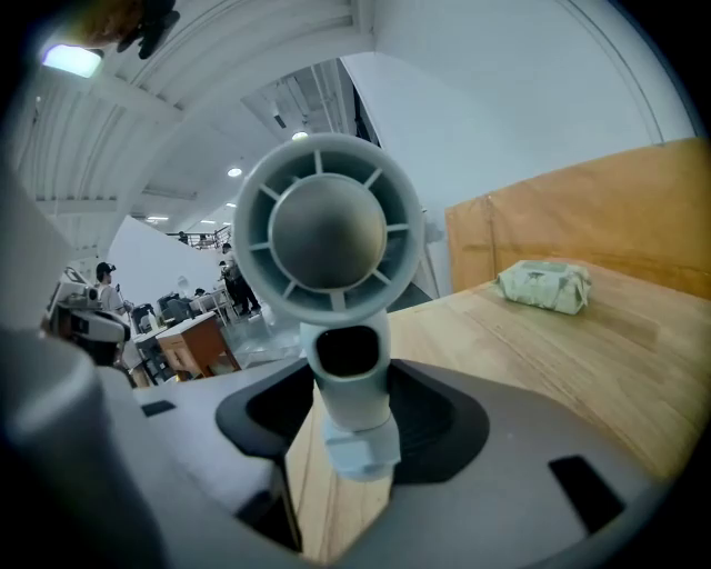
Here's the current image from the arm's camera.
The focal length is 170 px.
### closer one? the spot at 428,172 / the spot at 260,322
The spot at 428,172.

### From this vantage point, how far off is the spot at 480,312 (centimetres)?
28 cm.

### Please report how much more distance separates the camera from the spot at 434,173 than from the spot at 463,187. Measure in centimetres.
25 cm.

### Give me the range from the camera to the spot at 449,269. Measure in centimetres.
111 cm.

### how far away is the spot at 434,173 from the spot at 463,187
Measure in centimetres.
35 cm.

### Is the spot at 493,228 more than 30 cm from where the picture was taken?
Yes.

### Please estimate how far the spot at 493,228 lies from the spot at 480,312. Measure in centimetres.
57 cm.

